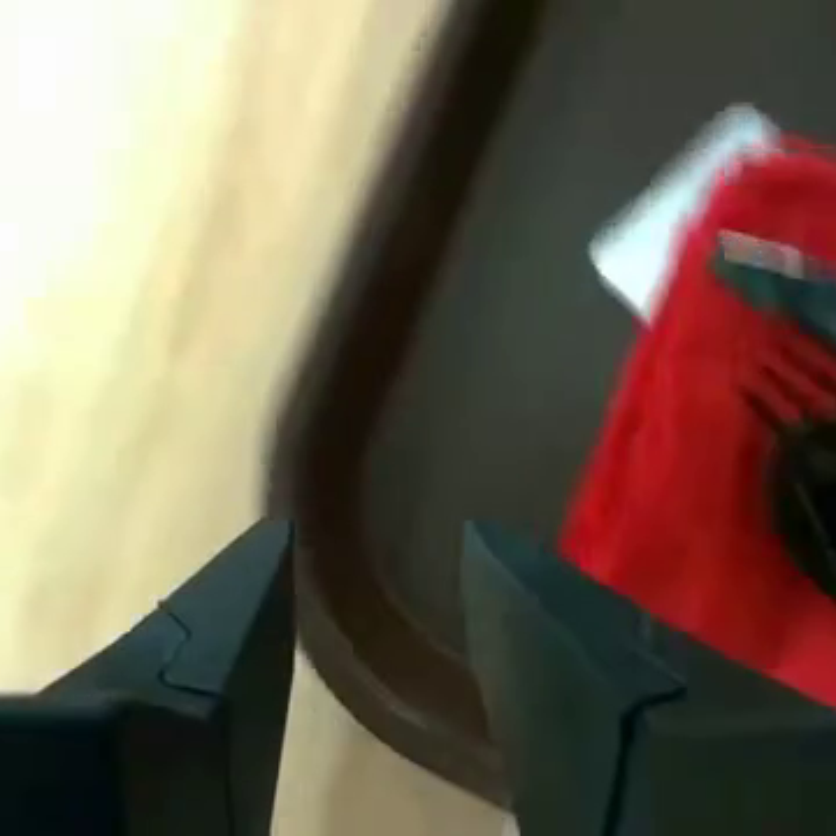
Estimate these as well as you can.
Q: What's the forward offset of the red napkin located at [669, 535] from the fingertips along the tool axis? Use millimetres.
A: 48 millimetres.
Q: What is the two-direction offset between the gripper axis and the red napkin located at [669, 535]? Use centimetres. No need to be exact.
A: 7 centimetres to the right, then 2 centimetres down.
